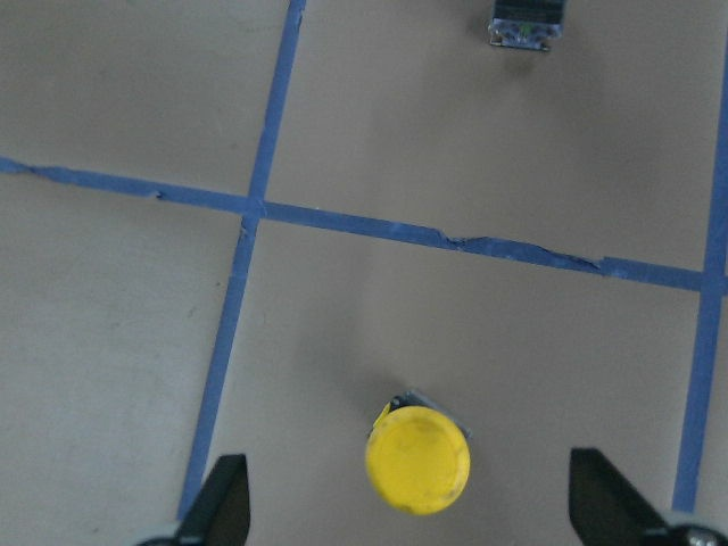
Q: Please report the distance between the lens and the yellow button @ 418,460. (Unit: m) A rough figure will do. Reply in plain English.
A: The distance from the camera to the yellow button @ 418,460 is 0.21 m.
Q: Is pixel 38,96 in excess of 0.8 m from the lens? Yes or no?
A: no
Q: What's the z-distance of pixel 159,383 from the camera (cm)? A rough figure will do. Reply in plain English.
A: The range from the camera to pixel 159,383 is 30 cm.
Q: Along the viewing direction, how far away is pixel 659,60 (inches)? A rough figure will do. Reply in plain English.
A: The camera is separated from pixel 659,60 by 11 in.
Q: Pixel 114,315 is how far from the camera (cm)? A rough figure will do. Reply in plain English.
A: The camera sees pixel 114,315 at a depth of 30 cm.
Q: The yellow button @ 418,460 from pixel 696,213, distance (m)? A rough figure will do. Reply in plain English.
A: The 3D distance between the yellow button @ 418,460 and pixel 696,213 comes to 0.18 m.
